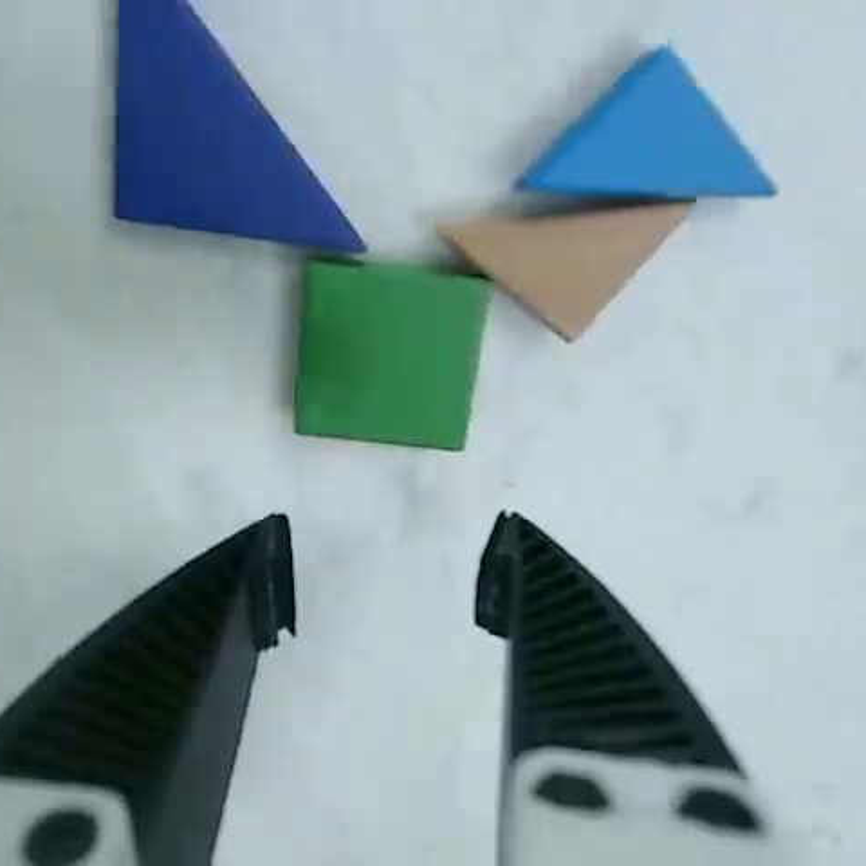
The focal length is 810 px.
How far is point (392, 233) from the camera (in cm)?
15.7
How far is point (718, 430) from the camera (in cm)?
16.9
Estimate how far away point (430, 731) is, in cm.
19.8
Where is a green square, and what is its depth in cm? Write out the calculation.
Position in the image: (390, 350)
Edge pixels: (298, 342), (479, 359)
Span in pixels = sqrt((479 - 298)^2 + (359 - 342)^2) = 182 px
True span ≈ 3.5 cm
Depth = focal length * true span / span in pixels = 810 * 3.5 / 182 = 15.6 cm
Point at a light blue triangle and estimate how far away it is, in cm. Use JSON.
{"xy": [646, 136], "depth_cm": 14.1}
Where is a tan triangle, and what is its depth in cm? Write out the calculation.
Position in the image: (567, 262)
Edge pixels: (564, 213), (579, 336)
Span in pixels = sqrt((579 - 564)^2 + (336 - 213)^2) = 124 px
True span ≈ 2.3 cm
Depth = focal length * true span / span in pixels = 810 * 2.3 / 124 = 15.0 cm
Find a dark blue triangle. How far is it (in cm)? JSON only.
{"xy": [202, 143], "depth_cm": 14.5}
